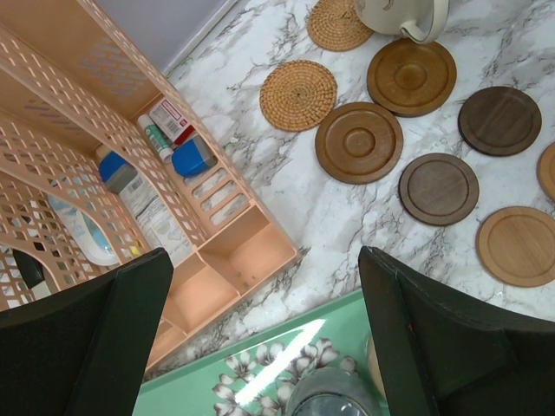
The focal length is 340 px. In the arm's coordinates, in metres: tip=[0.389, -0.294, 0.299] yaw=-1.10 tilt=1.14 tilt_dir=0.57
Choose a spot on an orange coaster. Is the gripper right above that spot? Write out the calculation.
Orange coaster: at (515, 242)
Going straight down, the gripper lands at: (321, 284)
Offset right in the image ≈ 0.219 m
Offset up in the image ≈ 0.041 m
Image right, in the arm's axes = (cos(yaw), sin(yaw)) = (cos(-1.10), sin(-1.10)) = (0.454, -0.891)
Image up, in the arm's axes = (-sin(yaw), cos(yaw)) = (0.891, 0.454)
Move = offset right × image right + offset up × image up = 0.219 × (0.454, -0.891) + 0.041 × (0.891, 0.454) = (0.136, -0.177) m
New position = tip + move = (0.389, -0.294) + (0.136, -0.177) = (0.525, -0.471) m
Distance to move = √(0.136² + (-0.177)²) = 0.223 m
Lined up (within 0.02 m)? 0.223 ≥ 0.02, so no
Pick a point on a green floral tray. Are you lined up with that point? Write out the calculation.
Green floral tray: at (247, 379)
Going straight down, the gripper lands at: (321, 284)
Offset right in the image ≈ -0.091 m
Offset up in the image ≈ -0.111 m
Image right, in the arm's axes = (cos(yaw), sin(yaw)) = (cos(-1.10), sin(-1.10)) = (0.454, -0.891)
Image up, in the arm's axes = (-sin(yaw), cos(yaw)) = (0.891, 0.454)
Move = offset right × image right + offset up × image up = -0.091 × (0.454, -0.891) + (-0.111) × (0.891, 0.454) = (-0.140, 0.031) m
New position = tip + move = (0.389, -0.294) + (-0.140, 0.031) = (0.249, -0.263) m
Distance to move = √((-0.140)² + 0.031²) = 0.143 m
Lined up (within 0.02 m)? 0.143 ≥ 0.02, so no
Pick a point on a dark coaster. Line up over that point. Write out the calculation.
Dark coaster: at (499, 119)
Going straight down, the gripper lands at: (321, 284)
Offset right in the image ≈ 0.223 m
Offset up in the image ≈ 0.189 m
Image right, in the arm's axes = (cos(yaw), sin(yaw)) = (cos(-1.10), sin(-1.10)) = (0.454, -0.891)
Image up, in the arm's axes = (-sin(yaw), cos(yaw)) = (0.891, 0.454)
Move = offset right × image right + offset up × image up = 0.223 × (0.454, -0.891) + 0.189 × (0.891, 0.454) = (0.270, -0.113) m
New position = tip + move = (0.389, -0.294) + (0.270, -0.113) = (0.659, -0.407) m
Distance to move = √(0.270² + (-0.113)²) = 0.293 m
Lined up before the move (within 0.02 m)? 0.293 ≥ 0.02, so no
